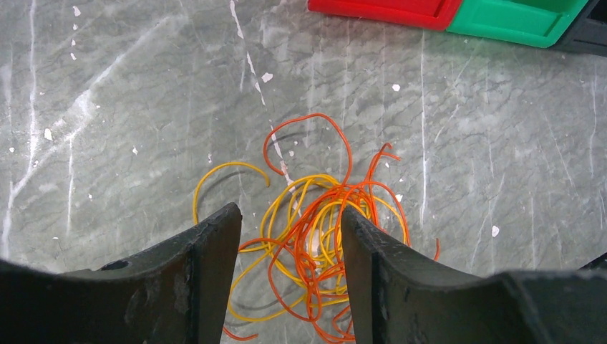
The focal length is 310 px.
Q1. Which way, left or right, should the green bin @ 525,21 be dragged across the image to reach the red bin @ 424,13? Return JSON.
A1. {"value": "left"}

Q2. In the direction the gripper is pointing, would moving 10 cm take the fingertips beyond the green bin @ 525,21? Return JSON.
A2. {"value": false}

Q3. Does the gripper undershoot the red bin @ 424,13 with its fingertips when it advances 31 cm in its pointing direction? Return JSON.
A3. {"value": false}

